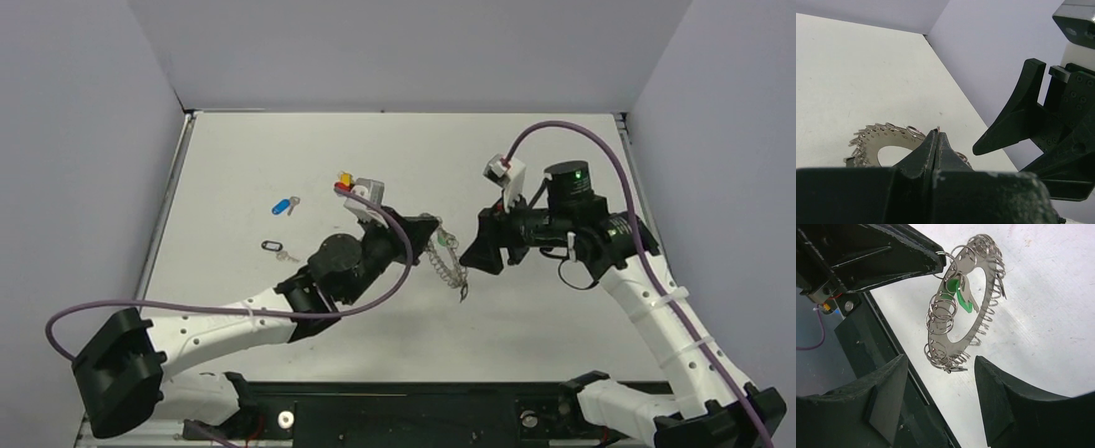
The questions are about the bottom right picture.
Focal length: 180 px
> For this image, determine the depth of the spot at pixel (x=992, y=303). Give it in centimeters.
Approx. 37.3 centimeters
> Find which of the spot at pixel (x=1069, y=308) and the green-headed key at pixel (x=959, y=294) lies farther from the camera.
The spot at pixel (x=1069, y=308)
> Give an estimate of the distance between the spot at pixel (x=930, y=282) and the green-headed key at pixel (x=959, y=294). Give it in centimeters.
Approx. 29.5 centimeters
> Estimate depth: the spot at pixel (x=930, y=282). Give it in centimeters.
Approx. 43.0 centimeters
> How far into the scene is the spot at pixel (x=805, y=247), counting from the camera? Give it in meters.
Approx. 0.121 meters
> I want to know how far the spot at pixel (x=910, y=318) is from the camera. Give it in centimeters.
Approx. 44.0 centimeters
